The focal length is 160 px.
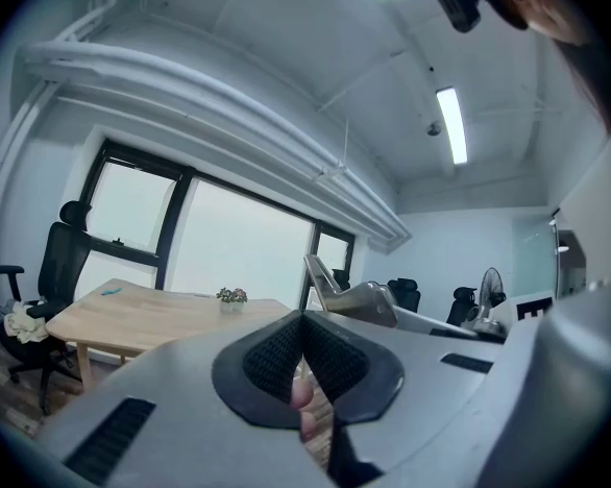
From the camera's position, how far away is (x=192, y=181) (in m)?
1.217

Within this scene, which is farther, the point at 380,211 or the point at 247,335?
the point at 380,211

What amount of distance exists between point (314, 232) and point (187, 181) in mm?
1604

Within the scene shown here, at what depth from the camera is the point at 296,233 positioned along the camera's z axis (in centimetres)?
203.1

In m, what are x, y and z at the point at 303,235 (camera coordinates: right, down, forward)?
(-0.020, -0.120, 2.108)

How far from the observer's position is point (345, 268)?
2.640 meters

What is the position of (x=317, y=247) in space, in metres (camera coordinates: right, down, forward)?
(0.166, 0.051, 2.159)

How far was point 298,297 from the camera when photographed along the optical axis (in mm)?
2080

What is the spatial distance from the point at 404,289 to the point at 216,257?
98.07 inches

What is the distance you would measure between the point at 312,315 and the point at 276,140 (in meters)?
1.269

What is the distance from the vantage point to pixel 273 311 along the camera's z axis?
114.6cm

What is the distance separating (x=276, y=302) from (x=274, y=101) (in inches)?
79.35

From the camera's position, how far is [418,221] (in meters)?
2.724

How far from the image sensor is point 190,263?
50.22 inches

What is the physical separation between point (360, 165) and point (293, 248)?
1.627 metres

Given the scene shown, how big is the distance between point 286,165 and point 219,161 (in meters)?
0.597

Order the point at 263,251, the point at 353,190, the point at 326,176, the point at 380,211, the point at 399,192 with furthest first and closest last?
the point at 399,192 > the point at 380,211 > the point at 263,251 > the point at 353,190 > the point at 326,176

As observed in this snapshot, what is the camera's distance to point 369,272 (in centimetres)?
264.1

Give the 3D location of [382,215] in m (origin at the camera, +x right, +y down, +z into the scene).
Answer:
(1.094, -0.399, 2.100)

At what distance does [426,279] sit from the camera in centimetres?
240.1

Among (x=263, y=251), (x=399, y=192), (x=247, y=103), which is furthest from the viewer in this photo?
(x=399, y=192)

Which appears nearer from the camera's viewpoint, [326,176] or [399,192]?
[326,176]
